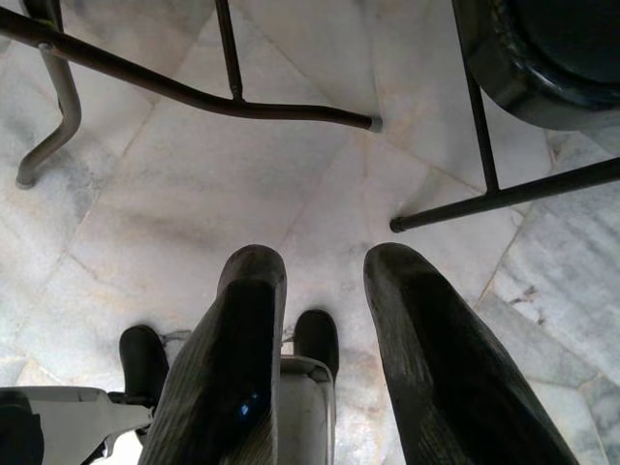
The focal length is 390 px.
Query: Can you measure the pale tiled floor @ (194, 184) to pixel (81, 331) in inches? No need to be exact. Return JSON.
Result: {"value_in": 13}
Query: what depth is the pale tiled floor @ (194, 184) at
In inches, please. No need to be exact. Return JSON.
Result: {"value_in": 27}
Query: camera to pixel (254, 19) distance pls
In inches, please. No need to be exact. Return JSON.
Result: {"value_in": 27}
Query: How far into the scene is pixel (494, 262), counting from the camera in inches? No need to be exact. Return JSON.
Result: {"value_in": 25}
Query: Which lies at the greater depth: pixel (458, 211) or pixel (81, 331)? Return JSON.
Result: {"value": "pixel (81, 331)"}
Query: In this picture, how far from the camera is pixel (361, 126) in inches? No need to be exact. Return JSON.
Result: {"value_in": 25}
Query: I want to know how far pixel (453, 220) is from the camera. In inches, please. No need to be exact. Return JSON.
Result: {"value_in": 26}
